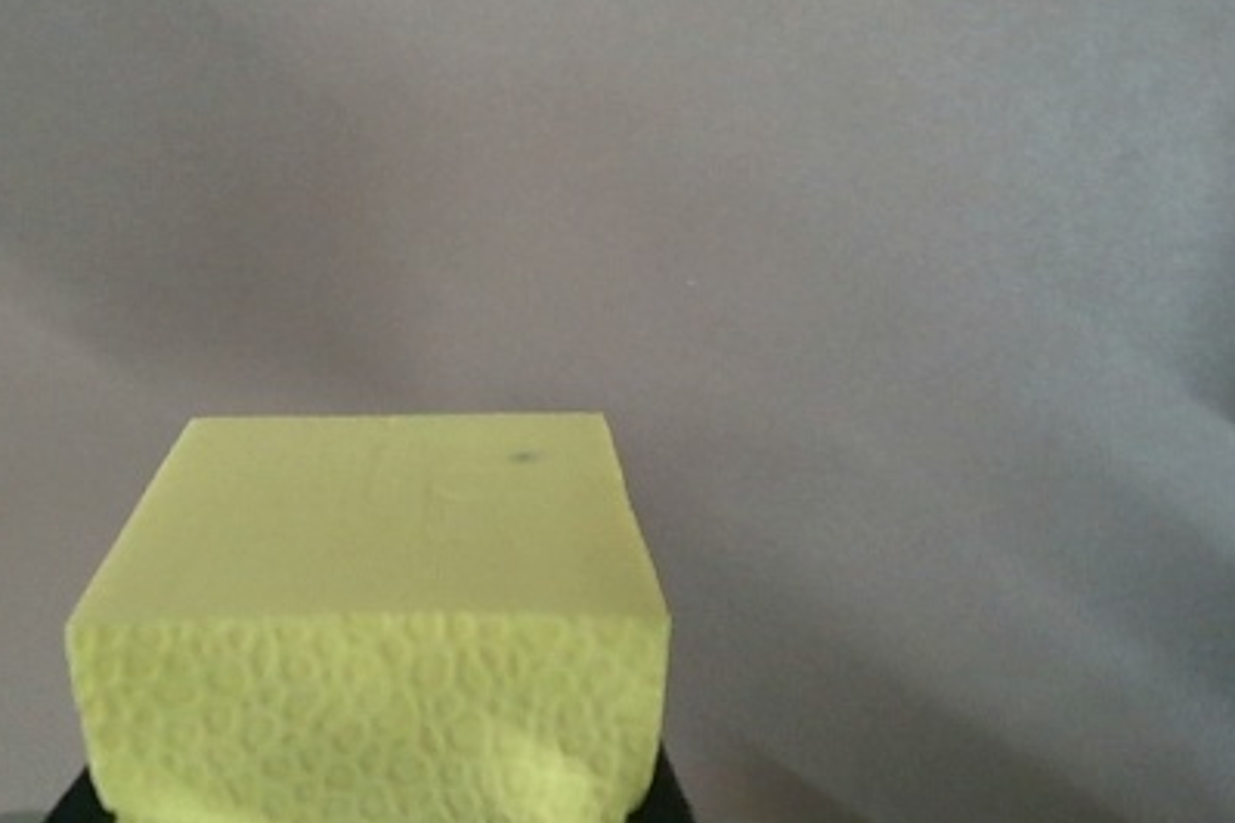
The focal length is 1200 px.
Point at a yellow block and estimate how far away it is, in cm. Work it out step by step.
Pixel: (369, 642)
Edge pixels: (88, 744), (654, 744)
Apparent span = 654 − 88 = 566 px
True span ≈ 5.8 cm
Distance = focal length × true span ÷ apparent span = 1200 × 5.8 ÷ 566 = 12.3 cm
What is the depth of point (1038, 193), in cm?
24.8
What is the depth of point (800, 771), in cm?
30.8
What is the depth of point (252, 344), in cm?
28.2
